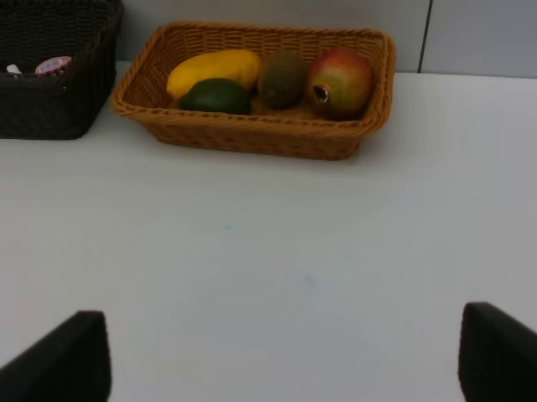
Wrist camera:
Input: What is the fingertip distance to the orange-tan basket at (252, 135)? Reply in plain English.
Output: The straight-line distance between the gripper tips and the orange-tan basket at (252, 135) is 433mm.
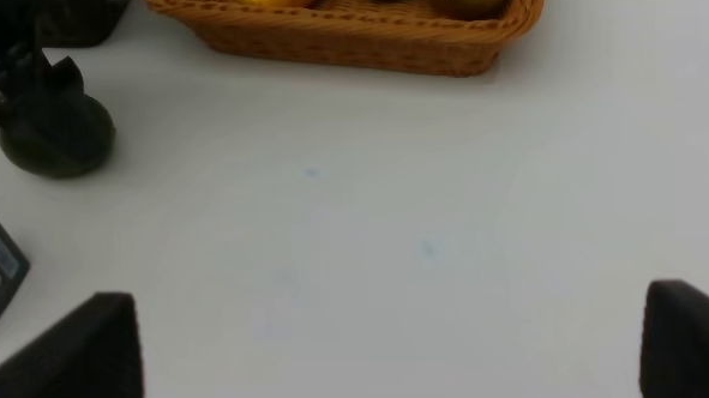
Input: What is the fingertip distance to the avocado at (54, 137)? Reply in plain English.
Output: The straight-line distance between the gripper tips and the avocado at (54, 137) is 408mm.
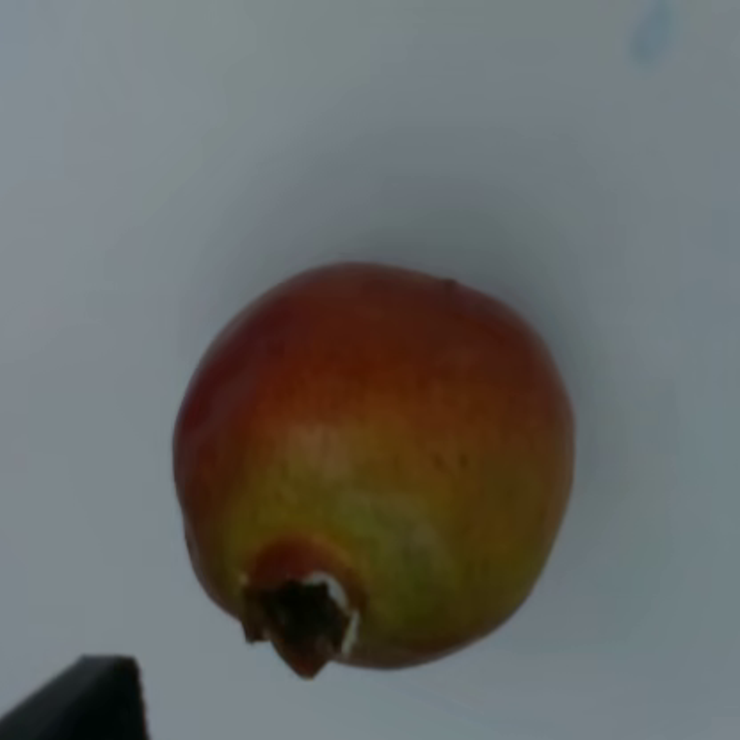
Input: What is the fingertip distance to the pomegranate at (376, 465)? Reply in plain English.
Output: The straight-line distance between the gripper tips and the pomegranate at (376, 465) is 67mm.
